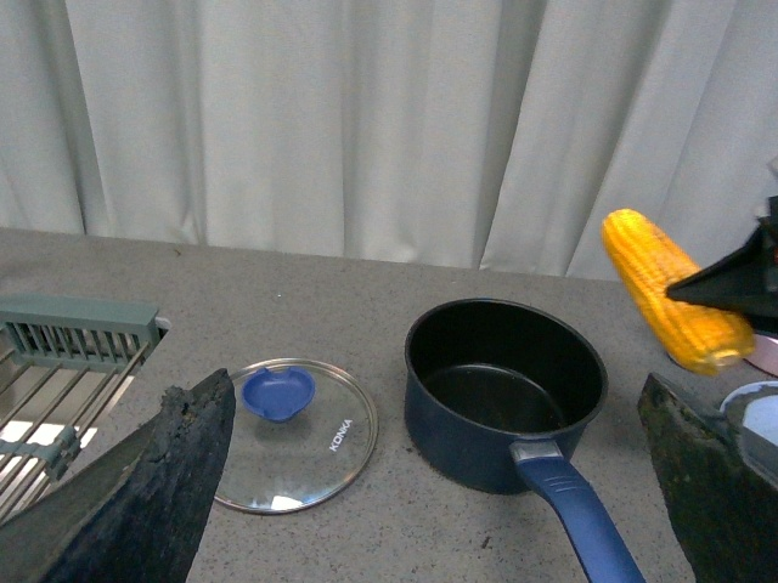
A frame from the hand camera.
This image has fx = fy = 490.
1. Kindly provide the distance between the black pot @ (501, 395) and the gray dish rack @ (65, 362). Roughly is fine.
0.54 metres
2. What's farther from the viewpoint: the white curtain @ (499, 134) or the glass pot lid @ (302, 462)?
the white curtain
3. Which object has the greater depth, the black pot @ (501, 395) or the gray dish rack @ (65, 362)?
the gray dish rack
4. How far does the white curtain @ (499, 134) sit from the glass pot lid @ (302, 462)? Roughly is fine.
0.45 metres
